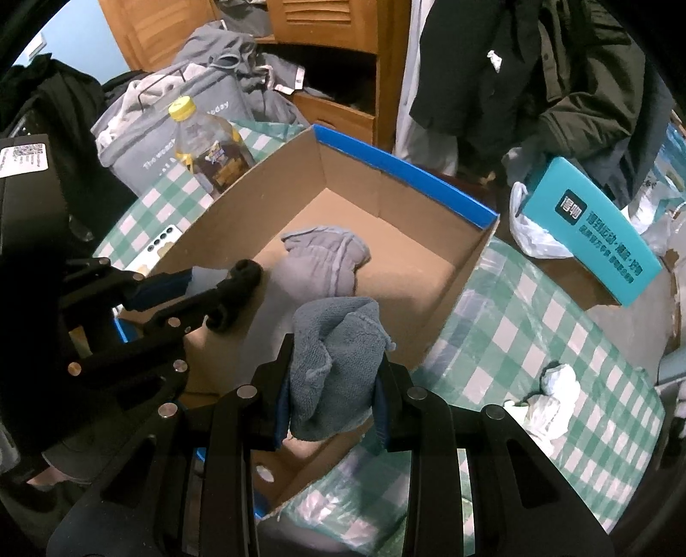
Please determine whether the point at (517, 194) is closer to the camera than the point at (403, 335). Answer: no
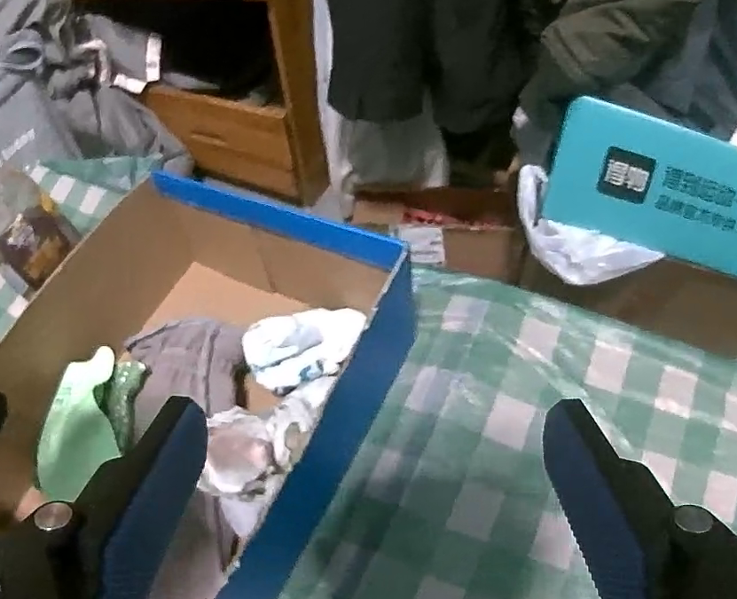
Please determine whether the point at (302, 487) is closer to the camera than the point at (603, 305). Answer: yes
